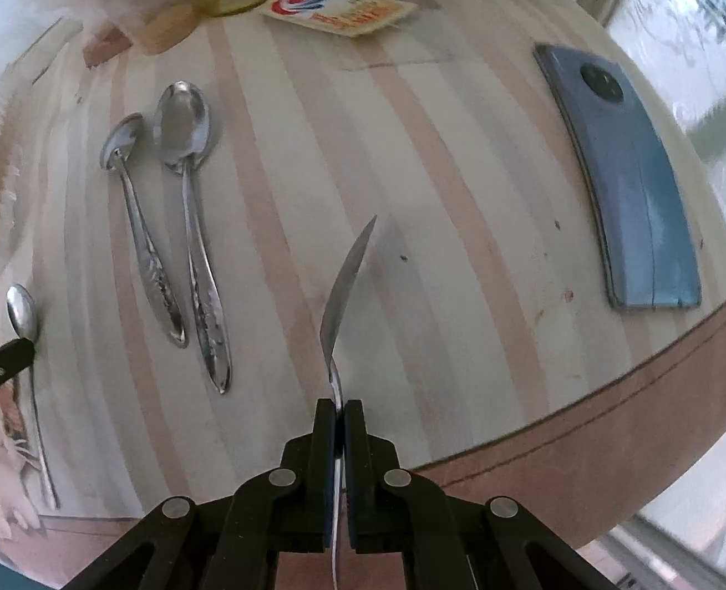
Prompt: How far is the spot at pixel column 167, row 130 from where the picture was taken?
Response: Close to 5.6 inches.

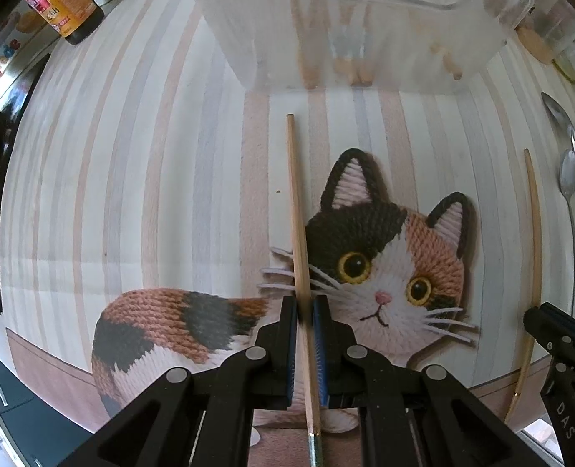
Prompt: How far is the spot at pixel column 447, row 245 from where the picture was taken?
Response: Close to 4.9 inches.

